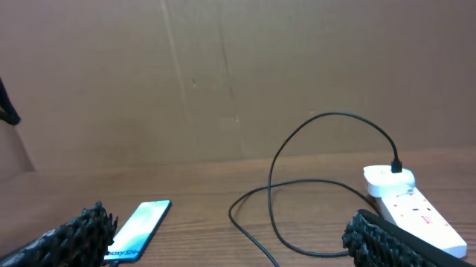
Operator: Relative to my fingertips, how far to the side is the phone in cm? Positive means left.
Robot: 18.9
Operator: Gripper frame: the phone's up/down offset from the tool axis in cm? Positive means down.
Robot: 28.4
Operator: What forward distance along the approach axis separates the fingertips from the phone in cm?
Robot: 24.3
